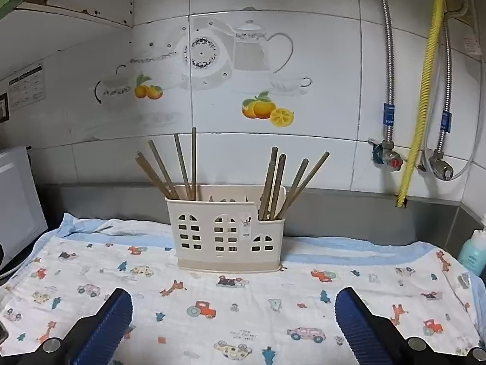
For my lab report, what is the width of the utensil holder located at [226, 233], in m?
0.187 m
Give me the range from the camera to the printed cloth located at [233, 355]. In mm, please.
313 mm
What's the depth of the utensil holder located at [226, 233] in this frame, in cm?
42.7 cm
